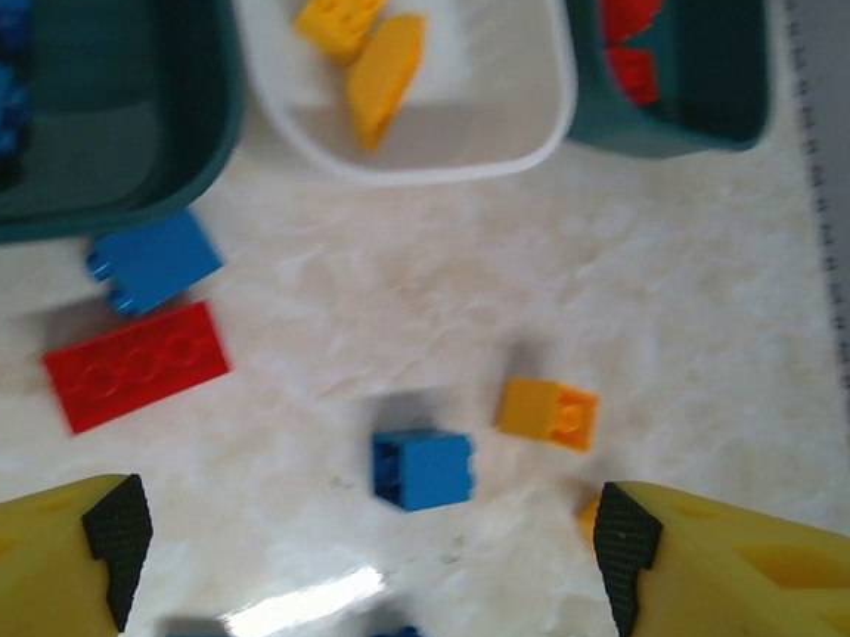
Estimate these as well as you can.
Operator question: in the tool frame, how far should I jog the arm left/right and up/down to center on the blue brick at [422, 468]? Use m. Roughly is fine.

To line the gripper up with the blue brick at [422, 468] in its own frame, it should move 0.02 m to the right and 0.12 m down.

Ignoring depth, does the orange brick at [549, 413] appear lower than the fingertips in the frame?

No.

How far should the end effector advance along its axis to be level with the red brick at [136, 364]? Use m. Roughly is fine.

0.12 m along the approach axis.

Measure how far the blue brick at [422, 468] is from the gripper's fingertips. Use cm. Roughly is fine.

Estimated at 18 cm.

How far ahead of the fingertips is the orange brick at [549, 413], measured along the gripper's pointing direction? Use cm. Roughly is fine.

17 cm or so.

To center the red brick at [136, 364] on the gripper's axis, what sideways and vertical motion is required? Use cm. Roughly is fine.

The alignment correction needed for the red brick at [136, 364] in the gripper frame is 9 cm to the left and 5 cm down.

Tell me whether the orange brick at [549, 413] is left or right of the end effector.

Pretty sure it's right.

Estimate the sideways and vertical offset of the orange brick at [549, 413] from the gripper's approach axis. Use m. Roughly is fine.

Move the gripper 0.09 m to the right and 0.11 m down.

